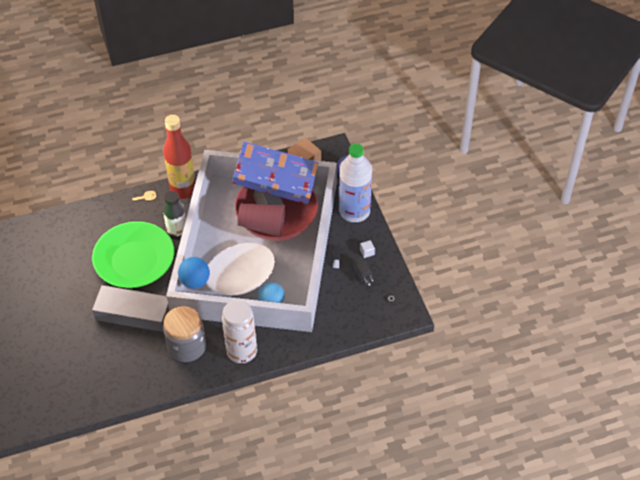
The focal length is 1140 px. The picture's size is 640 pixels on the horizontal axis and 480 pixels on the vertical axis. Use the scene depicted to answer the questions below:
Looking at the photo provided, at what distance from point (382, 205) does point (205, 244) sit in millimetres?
1270

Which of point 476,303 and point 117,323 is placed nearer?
point 117,323

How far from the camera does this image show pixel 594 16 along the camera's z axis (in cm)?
353.4

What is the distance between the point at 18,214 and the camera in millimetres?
3670

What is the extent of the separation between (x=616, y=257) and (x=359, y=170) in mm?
1431

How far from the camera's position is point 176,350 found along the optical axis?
90.17 inches

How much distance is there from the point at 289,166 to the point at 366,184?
0.589 ft

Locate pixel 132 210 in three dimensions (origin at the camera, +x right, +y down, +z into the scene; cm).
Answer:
(-42.2, -6.6, 256.3)

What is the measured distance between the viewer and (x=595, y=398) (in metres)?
3.259

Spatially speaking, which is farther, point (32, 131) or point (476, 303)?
point (32, 131)

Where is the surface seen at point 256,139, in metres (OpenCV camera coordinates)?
(-0.215, -0.340, 3.854)

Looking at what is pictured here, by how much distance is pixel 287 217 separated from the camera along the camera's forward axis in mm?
2539

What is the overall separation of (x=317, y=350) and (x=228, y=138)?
1.648m

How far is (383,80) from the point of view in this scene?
13.172ft

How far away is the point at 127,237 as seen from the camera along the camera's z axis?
250.7 centimetres

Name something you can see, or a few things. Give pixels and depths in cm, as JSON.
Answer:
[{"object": "ball", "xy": [193, 272], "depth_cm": 232.9}, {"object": "bottle", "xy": [355, 185], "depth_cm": 243.5}]

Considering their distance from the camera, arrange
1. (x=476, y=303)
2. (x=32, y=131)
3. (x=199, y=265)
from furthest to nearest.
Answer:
(x=32, y=131) > (x=476, y=303) > (x=199, y=265)

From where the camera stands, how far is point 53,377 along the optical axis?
2.309m
